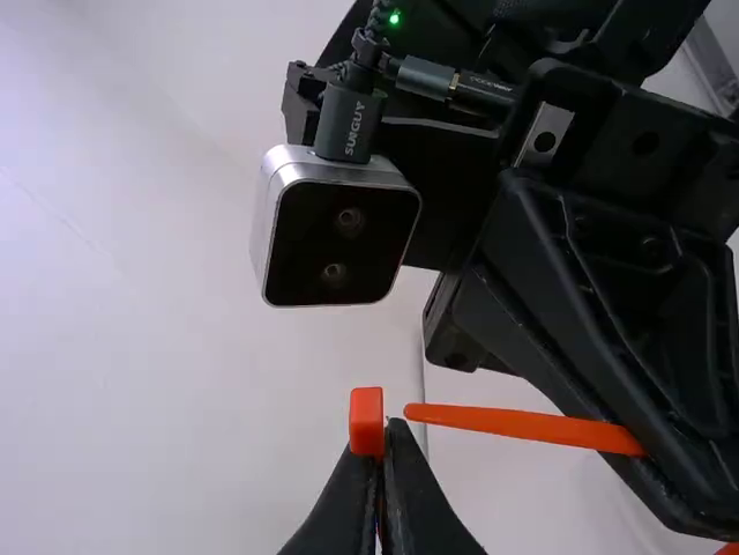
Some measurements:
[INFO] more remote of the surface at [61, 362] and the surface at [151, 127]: The surface at [151, 127].
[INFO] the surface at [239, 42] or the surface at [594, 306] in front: The surface at [594, 306].
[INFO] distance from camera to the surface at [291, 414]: 622 mm.
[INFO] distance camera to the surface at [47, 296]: 463 mm.
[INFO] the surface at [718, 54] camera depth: 778 mm.
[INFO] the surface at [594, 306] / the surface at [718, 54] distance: 958 mm.
